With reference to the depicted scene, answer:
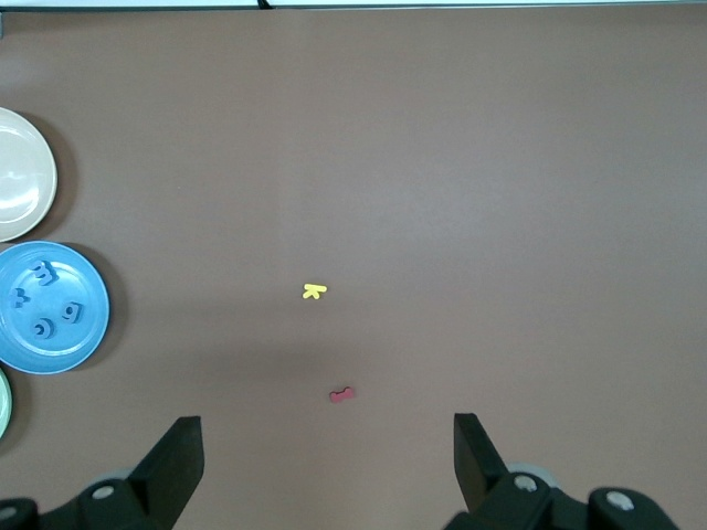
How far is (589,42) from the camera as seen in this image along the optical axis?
2.058 feet

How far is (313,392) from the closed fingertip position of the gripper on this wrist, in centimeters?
51.5

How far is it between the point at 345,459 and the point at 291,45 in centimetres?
63.5

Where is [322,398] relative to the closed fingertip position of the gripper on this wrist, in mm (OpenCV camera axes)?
(-41, 143, 495)

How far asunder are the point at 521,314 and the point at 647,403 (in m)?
0.24

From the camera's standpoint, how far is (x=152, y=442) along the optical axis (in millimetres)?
664

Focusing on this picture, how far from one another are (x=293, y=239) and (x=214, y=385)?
258 mm

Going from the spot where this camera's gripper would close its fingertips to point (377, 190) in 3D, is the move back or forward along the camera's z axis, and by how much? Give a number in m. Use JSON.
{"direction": "forward", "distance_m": 0.477}

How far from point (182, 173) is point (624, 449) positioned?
802 millimetres

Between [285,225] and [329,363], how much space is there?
22.1 cm

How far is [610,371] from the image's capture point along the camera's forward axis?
653 millimetres

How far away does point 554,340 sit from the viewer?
25.64 inches

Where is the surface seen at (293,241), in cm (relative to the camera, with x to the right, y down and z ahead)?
(-9.4, -3.9, 64.6)

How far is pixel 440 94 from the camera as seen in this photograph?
2.077ft

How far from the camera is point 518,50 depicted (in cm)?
62.9

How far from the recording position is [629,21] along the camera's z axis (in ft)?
2.05

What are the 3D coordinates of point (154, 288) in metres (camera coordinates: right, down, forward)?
(-0.309, 0.034, 0.651)

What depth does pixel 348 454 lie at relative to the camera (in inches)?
26.11

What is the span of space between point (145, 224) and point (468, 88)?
1.731 feet

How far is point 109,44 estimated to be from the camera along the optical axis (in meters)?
0.63

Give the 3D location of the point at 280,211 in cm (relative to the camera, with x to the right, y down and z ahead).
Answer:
(-11.4, -8.3, 64.4)

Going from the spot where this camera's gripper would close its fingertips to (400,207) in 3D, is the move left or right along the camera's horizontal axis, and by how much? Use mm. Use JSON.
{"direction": "right", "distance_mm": 78}
